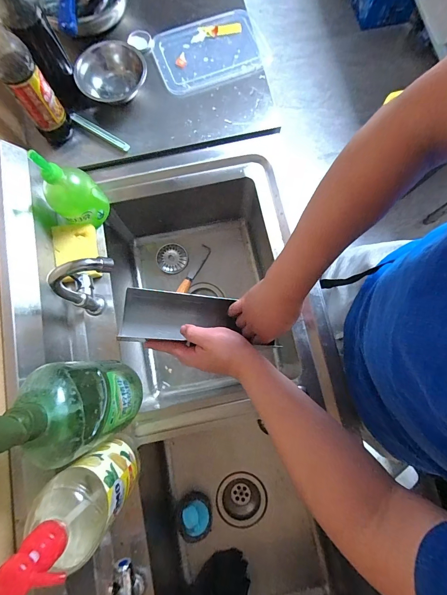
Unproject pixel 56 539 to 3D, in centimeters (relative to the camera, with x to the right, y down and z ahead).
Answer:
(-15.4, 22.4, 28.1)

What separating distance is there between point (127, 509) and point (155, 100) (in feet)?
2.510

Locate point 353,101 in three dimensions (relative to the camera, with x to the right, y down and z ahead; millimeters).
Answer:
(638, -963, 1490)

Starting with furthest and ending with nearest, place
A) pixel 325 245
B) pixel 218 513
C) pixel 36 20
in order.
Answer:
pixel 218 513, pixel 36 20, pixel 325 245

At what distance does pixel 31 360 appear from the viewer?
442 mm

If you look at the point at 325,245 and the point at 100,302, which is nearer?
the point at 325,245

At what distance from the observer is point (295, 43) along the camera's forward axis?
5.108 feet

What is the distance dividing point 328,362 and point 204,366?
227mm

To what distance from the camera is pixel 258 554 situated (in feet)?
2.122

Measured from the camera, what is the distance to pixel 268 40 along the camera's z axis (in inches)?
60.17

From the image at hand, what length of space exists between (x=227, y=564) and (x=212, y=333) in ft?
1.831

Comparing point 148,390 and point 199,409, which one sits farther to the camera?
point 148,390

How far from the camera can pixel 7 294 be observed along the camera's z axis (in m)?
0.448

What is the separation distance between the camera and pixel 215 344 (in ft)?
1.350

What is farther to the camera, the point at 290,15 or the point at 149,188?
the point at 290,15

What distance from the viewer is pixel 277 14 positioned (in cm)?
158.1

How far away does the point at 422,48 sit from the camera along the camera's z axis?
1525mm

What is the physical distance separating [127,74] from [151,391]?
671mm

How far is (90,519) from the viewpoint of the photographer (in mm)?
326

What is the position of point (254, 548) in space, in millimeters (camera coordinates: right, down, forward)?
(66, 539, 650)

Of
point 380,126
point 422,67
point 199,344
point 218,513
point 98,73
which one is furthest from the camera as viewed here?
point 422,67

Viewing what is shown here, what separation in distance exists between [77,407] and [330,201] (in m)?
0.356

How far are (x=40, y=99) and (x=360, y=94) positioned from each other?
1.550 m
